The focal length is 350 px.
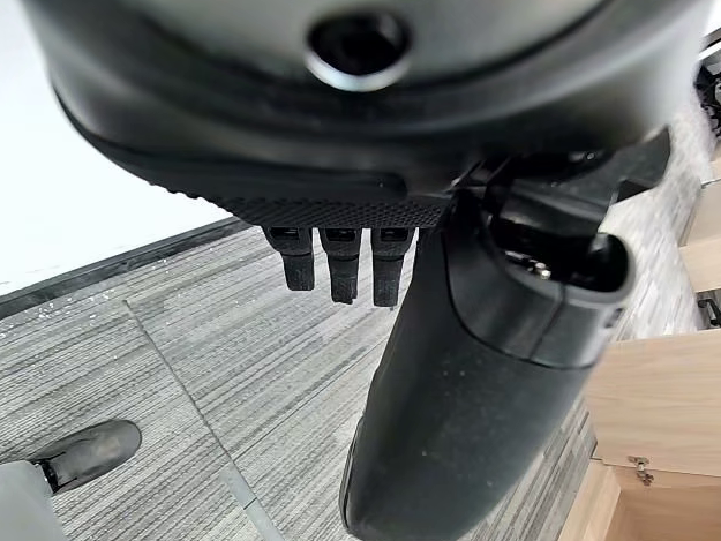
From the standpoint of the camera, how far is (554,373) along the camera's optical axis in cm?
6.2

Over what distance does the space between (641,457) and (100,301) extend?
4.918ft

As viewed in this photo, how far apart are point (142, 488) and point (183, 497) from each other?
0.058 m

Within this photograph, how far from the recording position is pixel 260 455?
58.0 centimetres

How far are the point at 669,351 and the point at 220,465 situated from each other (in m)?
1.213

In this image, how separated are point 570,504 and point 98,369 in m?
1.272

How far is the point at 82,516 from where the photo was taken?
1.504ft

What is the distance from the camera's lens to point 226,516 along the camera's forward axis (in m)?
0.541

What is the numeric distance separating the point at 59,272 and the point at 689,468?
1578mm

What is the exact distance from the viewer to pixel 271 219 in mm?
88

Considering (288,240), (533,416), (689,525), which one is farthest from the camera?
(689,525)

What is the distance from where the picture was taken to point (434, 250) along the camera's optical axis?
67 millimetres

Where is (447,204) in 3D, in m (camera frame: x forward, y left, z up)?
(0.068, -0.017, 0.013)

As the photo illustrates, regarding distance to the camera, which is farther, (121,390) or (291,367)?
(291,367)

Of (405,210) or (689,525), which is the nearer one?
(405,210)

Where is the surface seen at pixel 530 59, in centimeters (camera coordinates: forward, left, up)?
(4.1, -2.0, 2.4)

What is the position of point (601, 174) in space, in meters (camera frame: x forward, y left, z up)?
(0.055, -0.038, 0.015)

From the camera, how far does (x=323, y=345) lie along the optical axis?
0.679 metres

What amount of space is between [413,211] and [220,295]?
58.4 centimetres

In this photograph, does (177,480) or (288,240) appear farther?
(177,480)

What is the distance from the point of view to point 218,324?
58.9 centimetres

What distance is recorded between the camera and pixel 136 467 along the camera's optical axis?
49.7cm

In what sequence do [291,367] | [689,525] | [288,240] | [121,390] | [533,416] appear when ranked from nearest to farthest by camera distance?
[533,416] → [288,240] → [121,390] → [291,367] → [689,525]
